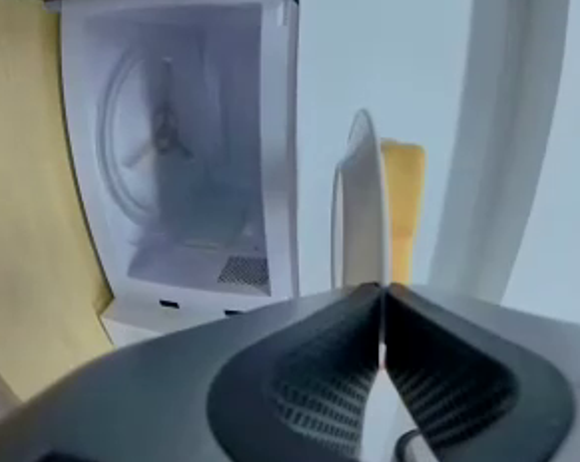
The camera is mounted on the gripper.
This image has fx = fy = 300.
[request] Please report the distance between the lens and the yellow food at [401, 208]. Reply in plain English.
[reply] Roughly 118 mm.
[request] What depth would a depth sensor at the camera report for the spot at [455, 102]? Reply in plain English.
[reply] Close to 611 mm.
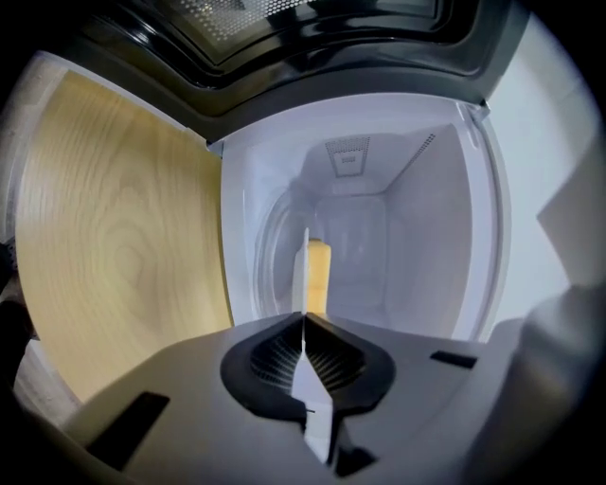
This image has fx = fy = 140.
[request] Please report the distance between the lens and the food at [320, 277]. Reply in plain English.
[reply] Roughly 127 mm.
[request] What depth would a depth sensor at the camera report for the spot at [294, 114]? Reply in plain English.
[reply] Close to 88 mm.
